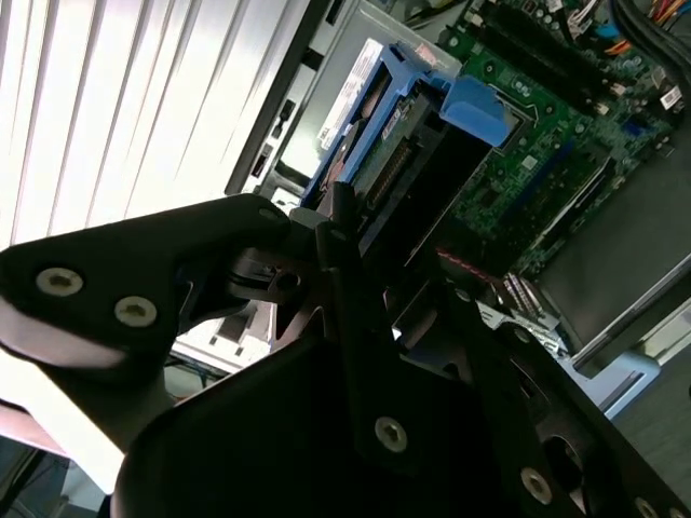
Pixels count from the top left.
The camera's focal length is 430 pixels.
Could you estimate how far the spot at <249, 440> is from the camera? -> 6.2 centimeters.
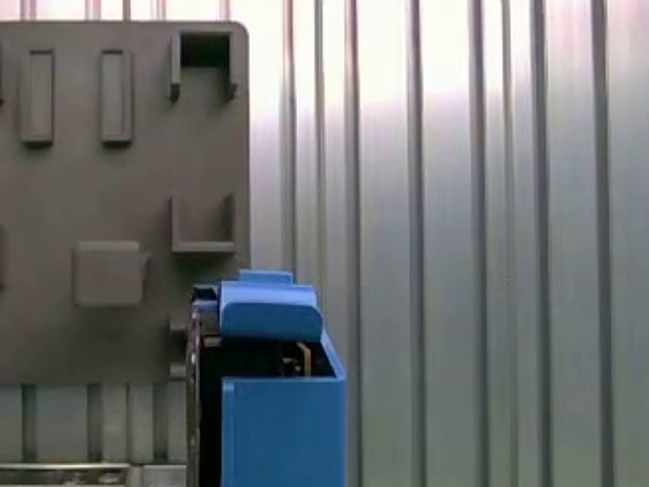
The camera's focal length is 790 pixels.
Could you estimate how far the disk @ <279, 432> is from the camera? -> 12.1 centimeters.
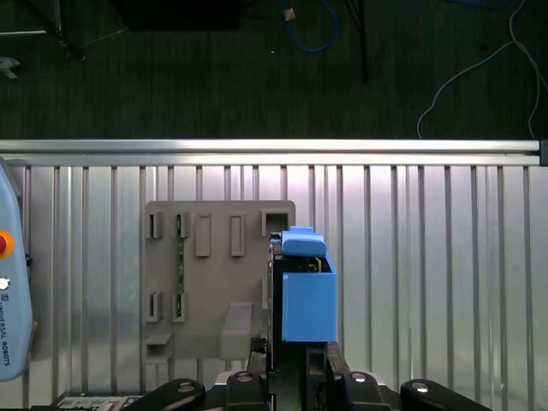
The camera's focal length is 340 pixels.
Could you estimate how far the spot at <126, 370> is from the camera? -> 46.7 centimeters.
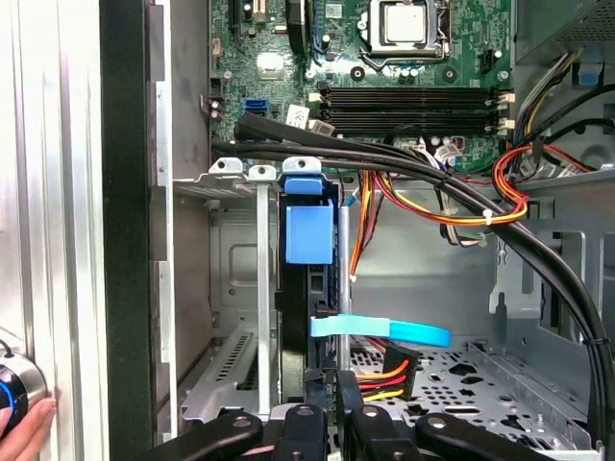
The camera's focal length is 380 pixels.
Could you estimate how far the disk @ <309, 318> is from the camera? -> 17.8 centimeters.
